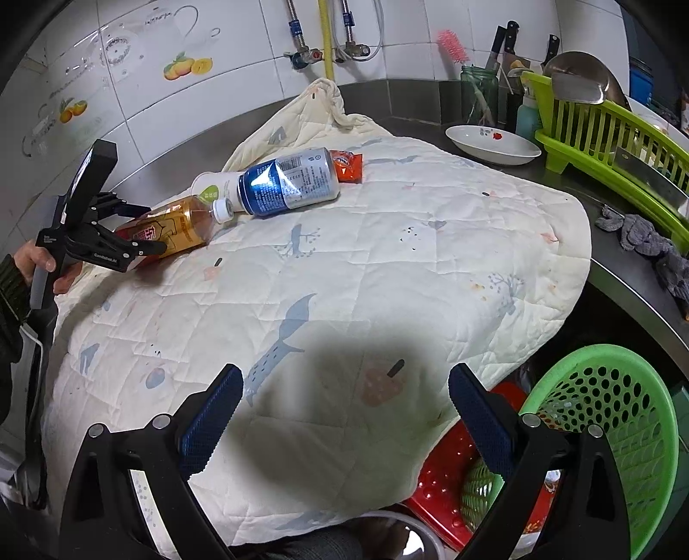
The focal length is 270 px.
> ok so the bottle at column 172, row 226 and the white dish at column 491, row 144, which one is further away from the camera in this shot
the white dish
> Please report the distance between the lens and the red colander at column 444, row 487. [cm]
about 30.6 cm
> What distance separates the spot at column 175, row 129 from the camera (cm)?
about 36.1 cm
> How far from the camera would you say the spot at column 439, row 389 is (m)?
about 0.160 m
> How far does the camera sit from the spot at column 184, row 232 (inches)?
about 10.4 in
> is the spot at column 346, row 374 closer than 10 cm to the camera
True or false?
false
